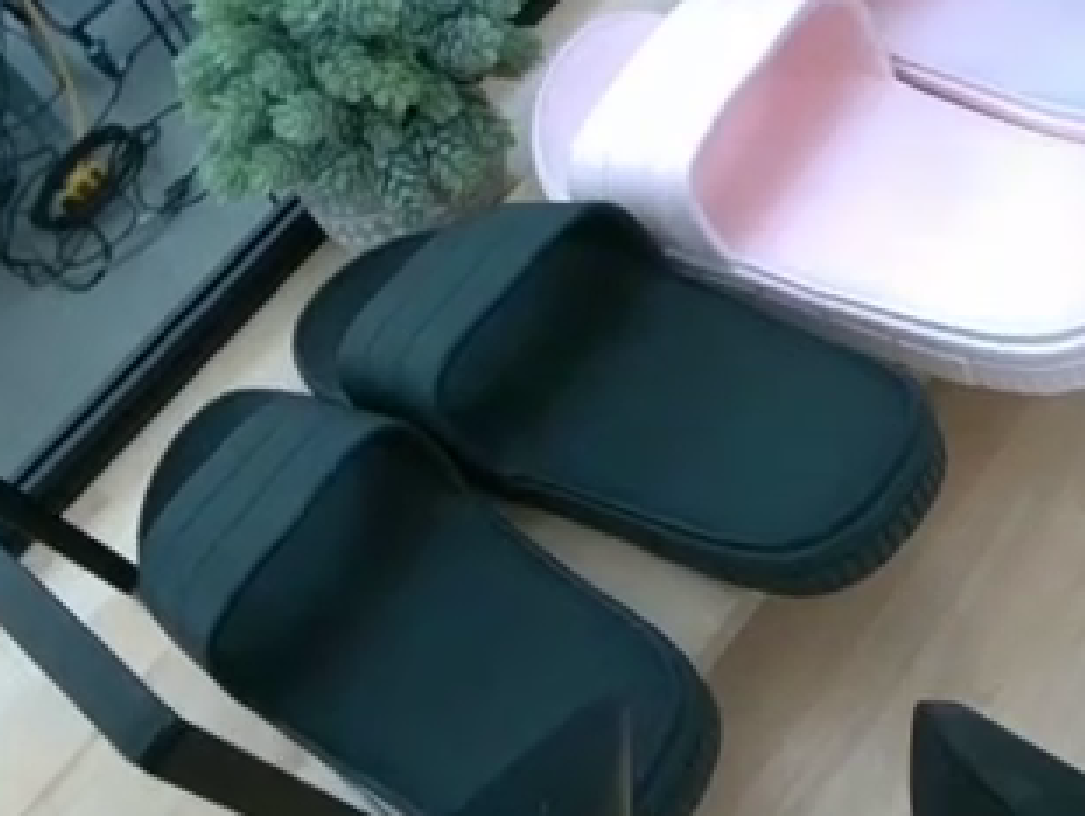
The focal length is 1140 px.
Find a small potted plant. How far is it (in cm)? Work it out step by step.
Position in the image: (355, 12)
Edge pixels: (180, 85), (481, 85)
Apparent size = 481 − 180 = 301 px
Actual size ≈ 11.7 cm
Distance from the camera = focal length × actual size / apparent size = 1140 × 11.7 / 301 = 44.3 cm
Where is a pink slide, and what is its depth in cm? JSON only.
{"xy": [974, 243], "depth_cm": 32.4}
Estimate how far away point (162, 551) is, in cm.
32.1
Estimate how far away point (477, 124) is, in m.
0.448
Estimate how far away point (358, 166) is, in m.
0.440
